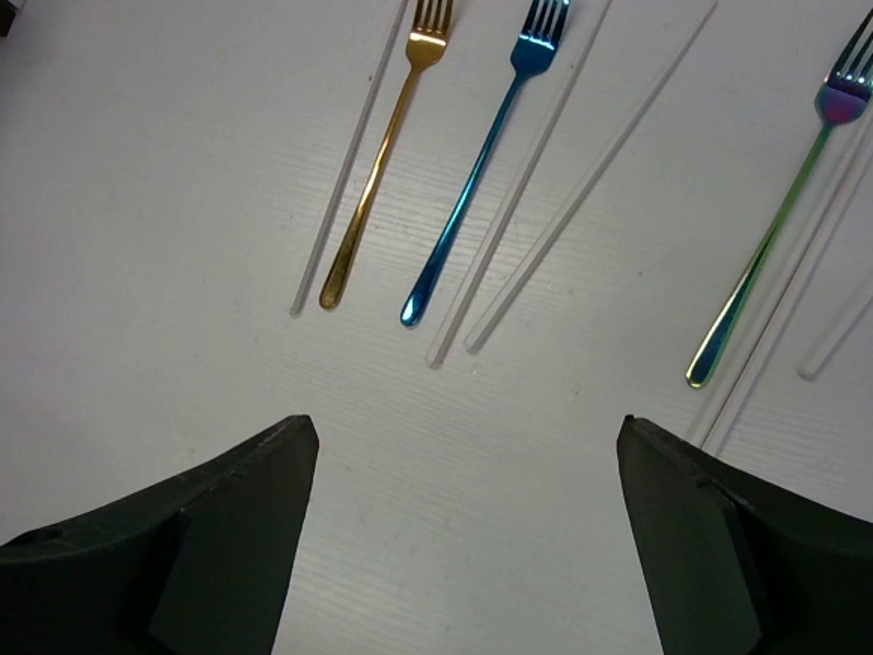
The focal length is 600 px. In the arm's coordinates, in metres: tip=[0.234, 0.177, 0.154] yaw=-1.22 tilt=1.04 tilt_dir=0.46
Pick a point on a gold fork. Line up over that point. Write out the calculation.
Gold fork: at (381, 154)
Going straight down, the gripper lands at: (526, 441)
Error right in the image: about -0.078 m
Error up in the image: about 0.163 m
Image right, in the arm's axes = (cos(yaw), sin(yaw)) = (cos(-1.22), sin(-1.22)) = (0.344, -0.939)
Image up, in the arm's axes = (-sin(yaw), cos(yaw)) = (0.939, 0.344)
Move = error right * image right + error up * image up = -0.078 * (0.344, -0.939) + 0.163 * (0.939, 0.344) = (0.126, 0.129) m
New position = tip + move = (0.234, 0.177) + (0.126, 0.129) = (0.360, 0.306) m
Length of the move = sqrt(0.126^2 + 0.129^2) = 0.180 m
Lined up already (within 0.02 m)? 0.180 >= 0.02, so no
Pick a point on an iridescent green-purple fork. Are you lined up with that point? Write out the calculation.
Iridescent green-purple fork: at (769, 229)
Going straight down, the gripper lands at: (526, 441)
Error right in the image: about 0.123 m
Error up in the image: about 0.102 m
Image right, in the arm's axes = (cos(yaw), sin(yaw)) = (cos(-1.22), sin(-1.22)) = (0.344, -0.939)
Image up, in the arm's axes = (-sin(yaw), cos(yaw)) = (0.939, 0.344)
Move = error right * image right + error up * image up = 0.123 * (0.344, -0.939) + 0.102 * (0.939, 0.344) = (0.138, -0.080) m
New position = tip + move = (0.234, 0.177) + (0.138, -0.080) = (0.372, 0.097) m
Length of the move = sqrt(0.138^2 + (-0.080)^2) = 0.160 m
Lined up (within 0.02 m)? 0.160 >= 0.02, so no
